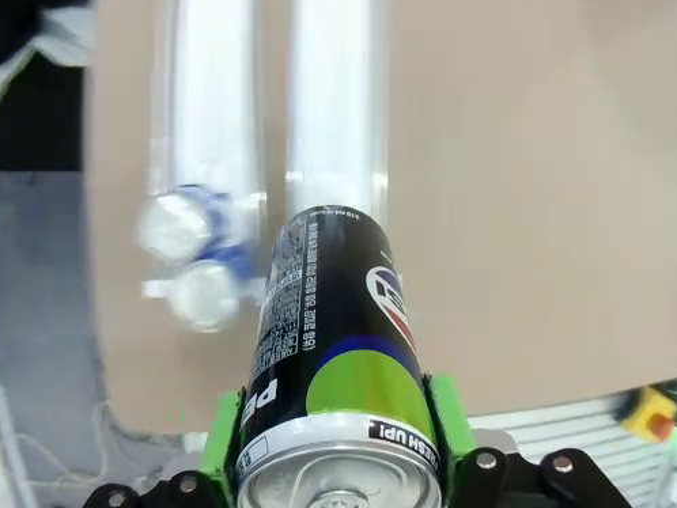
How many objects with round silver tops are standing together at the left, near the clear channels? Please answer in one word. Two
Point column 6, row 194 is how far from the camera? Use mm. roughly 1282 mm
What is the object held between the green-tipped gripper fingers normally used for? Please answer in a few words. Holding a beverage for drinking.
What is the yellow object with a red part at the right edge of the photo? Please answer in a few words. It appears to be an emergency stop button.
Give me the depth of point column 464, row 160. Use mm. roughly 474 mm
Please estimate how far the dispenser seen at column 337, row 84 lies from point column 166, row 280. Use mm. roughly 252 mm
